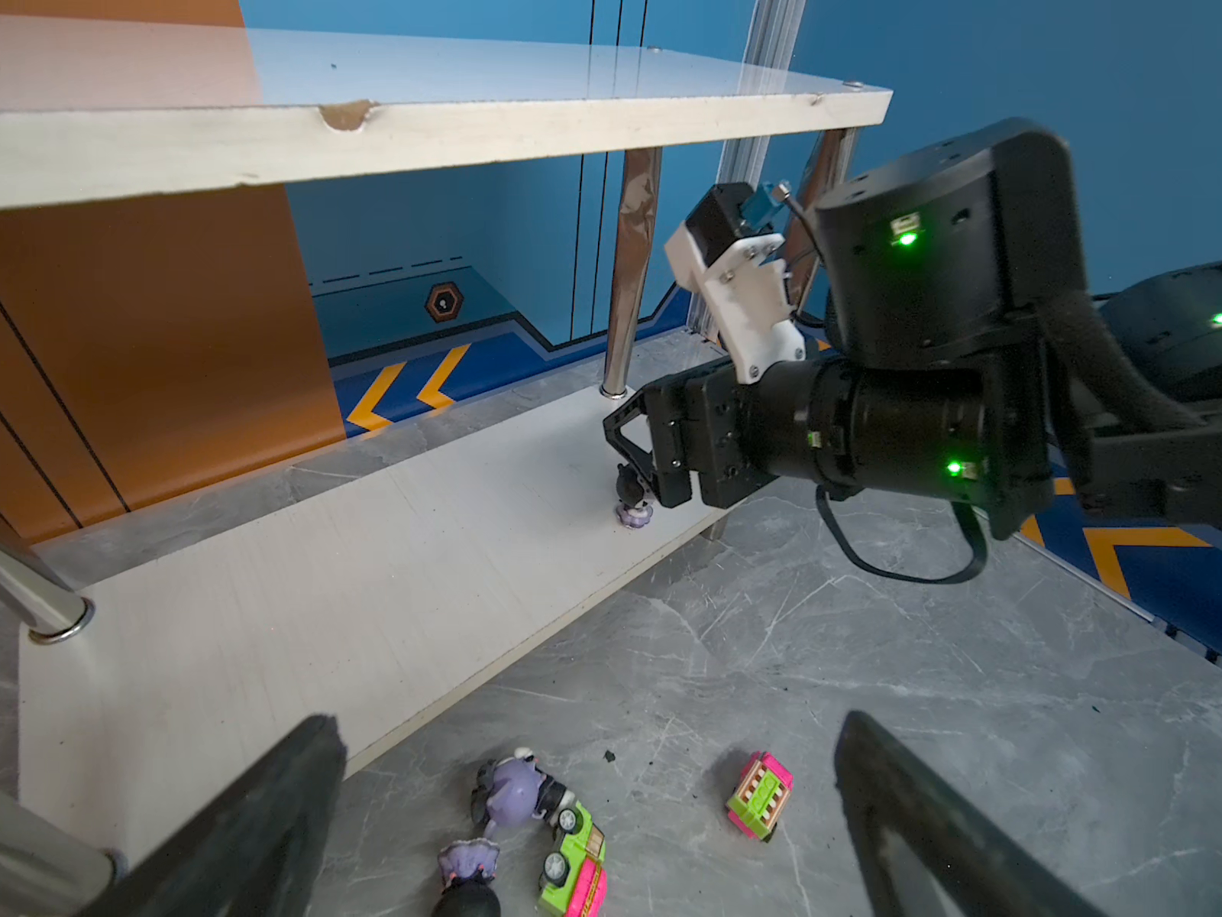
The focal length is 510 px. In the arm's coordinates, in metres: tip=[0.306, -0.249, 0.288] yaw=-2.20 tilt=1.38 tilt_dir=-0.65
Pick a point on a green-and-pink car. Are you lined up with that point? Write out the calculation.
Green-and-pink car: at (576, 870)
Going straight down, the gripper lands: below the picture
Gap right in the picture: about 0.023 m
Gap up in the picture: about 0.050 m
Picture right, in the arm's axes = (cos(yaw), sin(yaw)) = (cos(-2.20), sin(-2.20)) = (-0.589, -0.808)
Picture up, in the arm's axes = (-sin(yaw), cos(yaw)) = (0.808, -0.589)
Move = gap right * picture right + gap up * picture up = 0.023 * (-0.589, -0.808) + 0.050 * (0.808, -0.589) = (0.027, -0.048) m
Target = tip + move = (0.306, -0.249) + (0.027, -0.048) = (0.333, -0.297) m
Distance to move = sqrt(0.027^2 + (-0.048)^2) = 0.055 m
Lined up (within 0.02 m)? 0.055 >= 0.02, so no
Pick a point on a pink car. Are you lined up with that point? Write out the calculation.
Pink car: at (761, 793)
Going straight down, the gripper lands: below the picture
Gap right in the picture: about 0.134 m
Gap up in the picture: about 0.084 m
Picture right, in the arm's axes = (cos(yaw), sin(yaw)) = (cos(-2.20), sin(-2.20)) = (-0.589, -0.808)
Picture up, in the arm's axes = (-sin(yaw), cos(yaw)) = (0.808, -0.589)
Move = gap right * picture right + gap up * picture up = 0.134 * (-0.589, -0.808) + 0.084 * (0.808, -0.589) = (-0.011, -0.158) m
Target = tip + move = (0.306, -0.249) + (-0.011, -0.158) = (0.295, -0.407) m
Distance to move = sqrt((-0.011)^2 + (-0.158)^2) = 0.158 m
Lined up (within 0.02 m)? 0.158 >= 0.02, so no
